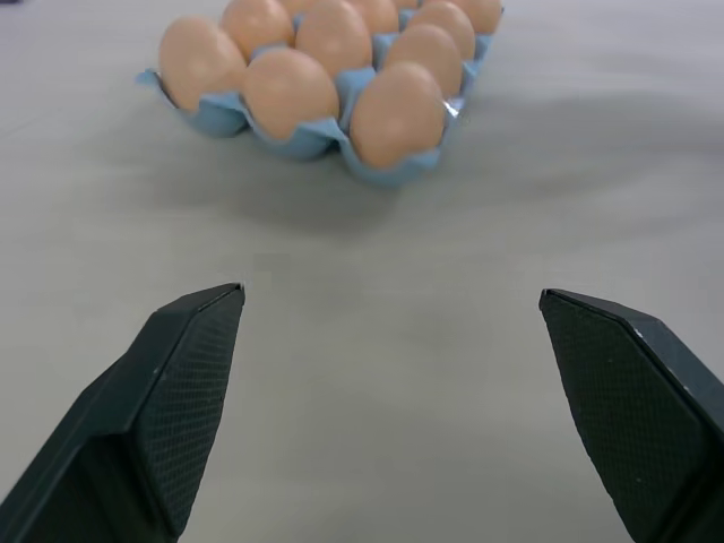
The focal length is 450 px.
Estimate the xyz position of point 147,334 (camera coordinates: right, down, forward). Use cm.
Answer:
(-3.4, 0.9, 7.0)

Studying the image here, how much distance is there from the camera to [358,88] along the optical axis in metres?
0.200

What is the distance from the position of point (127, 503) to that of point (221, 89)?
7.26 inches

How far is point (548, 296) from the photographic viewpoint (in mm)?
102

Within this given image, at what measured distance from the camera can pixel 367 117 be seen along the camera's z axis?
0.183 metres

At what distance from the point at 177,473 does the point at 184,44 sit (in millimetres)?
193

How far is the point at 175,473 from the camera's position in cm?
6.6

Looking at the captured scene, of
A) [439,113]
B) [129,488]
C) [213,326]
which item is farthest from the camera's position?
[439,113]

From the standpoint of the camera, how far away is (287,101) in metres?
0.188

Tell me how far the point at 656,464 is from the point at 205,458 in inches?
2.81

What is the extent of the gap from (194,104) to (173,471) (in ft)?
0.598

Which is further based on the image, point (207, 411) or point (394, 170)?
point (394, 170)

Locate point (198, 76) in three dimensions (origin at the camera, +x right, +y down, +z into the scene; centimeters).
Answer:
(-7.3, -8.8, 19.8)

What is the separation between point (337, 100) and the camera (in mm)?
201

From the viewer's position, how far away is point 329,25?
21.3 cm

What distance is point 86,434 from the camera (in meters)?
0.055

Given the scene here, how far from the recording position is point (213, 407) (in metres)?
0.081

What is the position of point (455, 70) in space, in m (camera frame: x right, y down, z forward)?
(0.045, -0.099, 0.218)

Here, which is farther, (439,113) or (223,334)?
(439,113)

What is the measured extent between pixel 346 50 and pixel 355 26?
0.048 feet

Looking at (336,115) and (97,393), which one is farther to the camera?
(336,115)

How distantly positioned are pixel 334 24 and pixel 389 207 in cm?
9.3

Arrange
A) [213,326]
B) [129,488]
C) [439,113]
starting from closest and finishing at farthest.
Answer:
[129,488] < [213,326] < [439,113]
